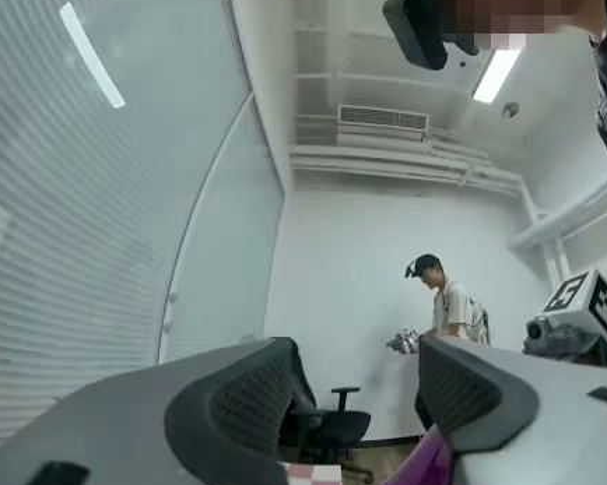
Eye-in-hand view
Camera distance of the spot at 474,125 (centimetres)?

Maybe 166.3 cm.

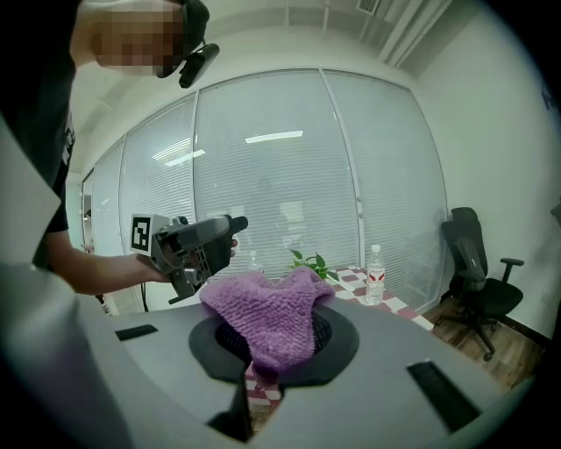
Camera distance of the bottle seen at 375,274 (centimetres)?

Maybe 39.2 cm.

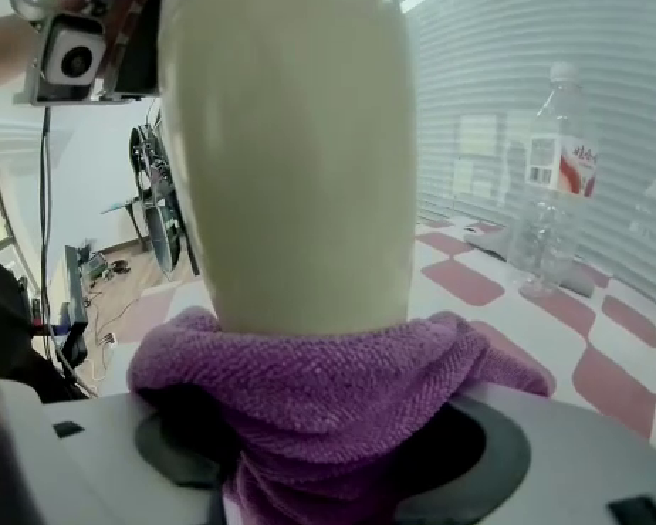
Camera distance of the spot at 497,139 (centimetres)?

Maybe 32.8 cm.

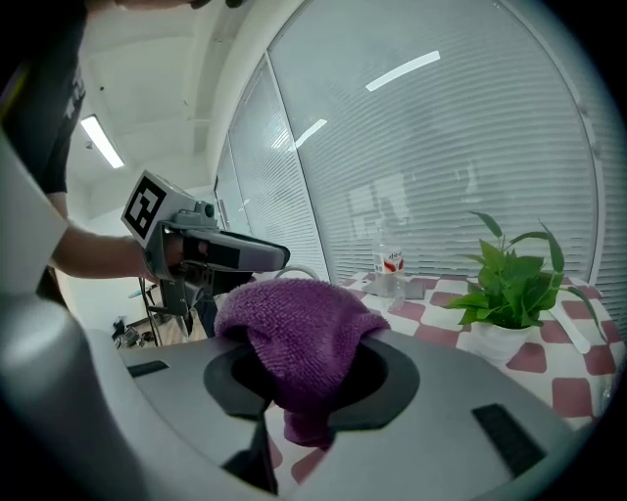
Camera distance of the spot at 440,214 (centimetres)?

Maybe 36.2 cm.

